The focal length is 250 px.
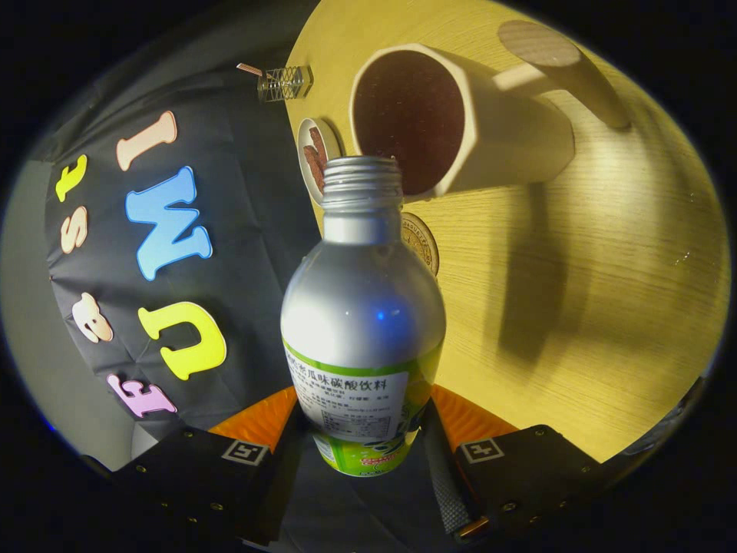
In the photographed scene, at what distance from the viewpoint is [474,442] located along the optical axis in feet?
0.220

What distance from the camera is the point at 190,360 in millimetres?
632

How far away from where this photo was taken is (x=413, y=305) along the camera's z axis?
3.09 inches

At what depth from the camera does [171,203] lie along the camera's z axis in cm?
55.0

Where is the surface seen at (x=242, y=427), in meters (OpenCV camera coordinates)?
(-0.056, 0.076, 0.082)

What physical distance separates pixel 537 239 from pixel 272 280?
678mm

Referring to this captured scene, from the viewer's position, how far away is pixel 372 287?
7.6cm

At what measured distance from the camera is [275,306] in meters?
0.707

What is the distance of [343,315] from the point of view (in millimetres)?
73

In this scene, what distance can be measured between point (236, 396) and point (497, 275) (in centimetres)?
90.2

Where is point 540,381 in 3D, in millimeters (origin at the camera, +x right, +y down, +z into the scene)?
(158, 107, 170)

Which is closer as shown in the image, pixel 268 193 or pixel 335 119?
pixel 335 119

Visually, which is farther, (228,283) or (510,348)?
(228,283)

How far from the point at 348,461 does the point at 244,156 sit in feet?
2.654

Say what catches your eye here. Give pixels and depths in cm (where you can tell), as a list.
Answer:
- pale faceted cup [480,130]
- bottle [361,307]: 7.3 cm

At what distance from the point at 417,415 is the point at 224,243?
2.330ft

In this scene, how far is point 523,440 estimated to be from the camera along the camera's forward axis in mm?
60
